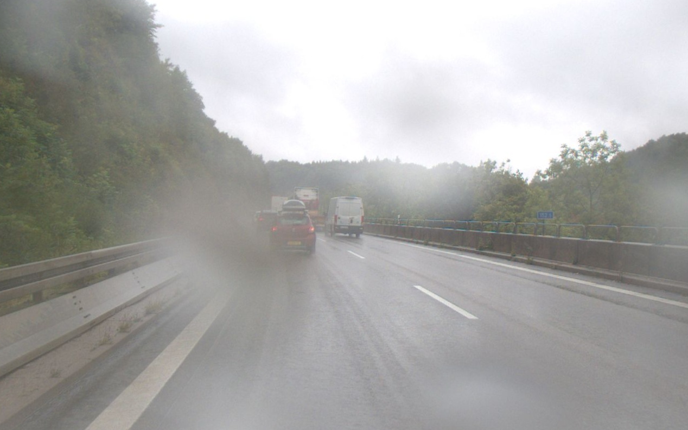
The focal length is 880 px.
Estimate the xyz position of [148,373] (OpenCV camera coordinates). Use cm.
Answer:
(-188, 145, 844)

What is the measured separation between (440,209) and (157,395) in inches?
2330

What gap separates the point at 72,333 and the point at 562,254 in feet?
65.2

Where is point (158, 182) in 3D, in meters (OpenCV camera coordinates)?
(-8.89, -1.46, 41.69)

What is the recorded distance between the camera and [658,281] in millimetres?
18540

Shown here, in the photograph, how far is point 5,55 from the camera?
3227 centimetres

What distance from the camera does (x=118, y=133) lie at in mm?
41693

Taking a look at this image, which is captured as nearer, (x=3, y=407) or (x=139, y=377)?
(x=3, y=407)

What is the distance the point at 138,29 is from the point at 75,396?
7240cm

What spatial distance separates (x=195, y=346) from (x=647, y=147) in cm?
1201

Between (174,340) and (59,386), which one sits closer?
(59,386)

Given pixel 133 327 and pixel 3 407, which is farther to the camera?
pixel 133 327

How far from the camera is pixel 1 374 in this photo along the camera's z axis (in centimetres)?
736

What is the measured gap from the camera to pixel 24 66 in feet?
101

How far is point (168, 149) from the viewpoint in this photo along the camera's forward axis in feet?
201

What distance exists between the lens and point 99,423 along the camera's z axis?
6443 millimetres

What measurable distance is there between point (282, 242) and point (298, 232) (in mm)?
676

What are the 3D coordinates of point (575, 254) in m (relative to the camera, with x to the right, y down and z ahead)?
(6.80, 1.10, 25.79)

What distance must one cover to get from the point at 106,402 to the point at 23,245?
28.0 ft

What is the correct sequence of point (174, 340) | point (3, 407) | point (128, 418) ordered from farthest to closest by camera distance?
point (174, 340) → point (3, 407) → point (128, 418)

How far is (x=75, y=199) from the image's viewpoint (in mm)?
23749

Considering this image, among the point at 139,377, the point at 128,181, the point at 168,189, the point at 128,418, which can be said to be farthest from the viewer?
the point at 168,189

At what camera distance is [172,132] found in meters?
63.8
